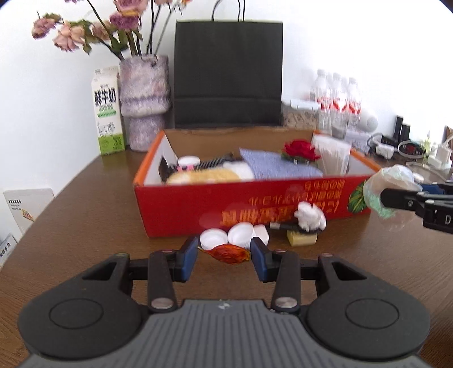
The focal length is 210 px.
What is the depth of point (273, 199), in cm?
22.6
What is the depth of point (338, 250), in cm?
21.4
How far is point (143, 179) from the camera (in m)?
0.220
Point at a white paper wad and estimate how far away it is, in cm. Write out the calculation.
Location: (310, 216)
Opposite edges: (304, 231), (316, 205)
Apparent size = √((316 - 304)² + (231 - 205)²) = 29 px
True size ≈ 3.1 cm
Distance = focal length · true size / apparent size = 210 · 3.1 / 29 = 22.4 cm
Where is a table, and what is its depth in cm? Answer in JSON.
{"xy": [85, 215], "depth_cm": 26.9}
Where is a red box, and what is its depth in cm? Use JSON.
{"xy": [198, 208], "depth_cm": 21.9}
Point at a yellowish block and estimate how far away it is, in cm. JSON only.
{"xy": [301, 238], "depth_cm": 22.1}
